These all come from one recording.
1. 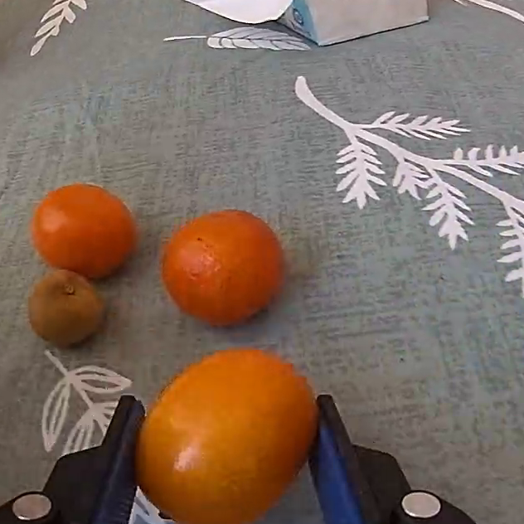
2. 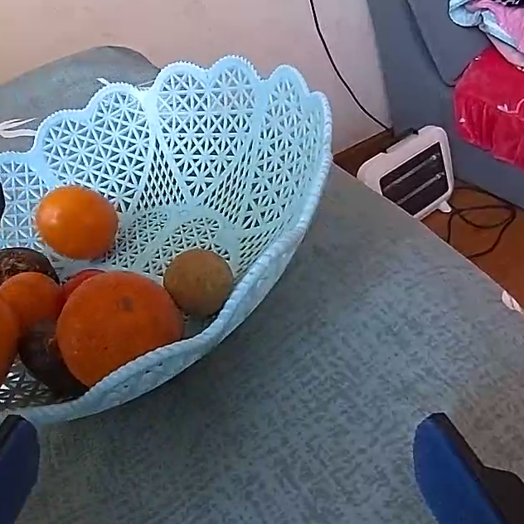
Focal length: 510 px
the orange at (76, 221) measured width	41 millimeters
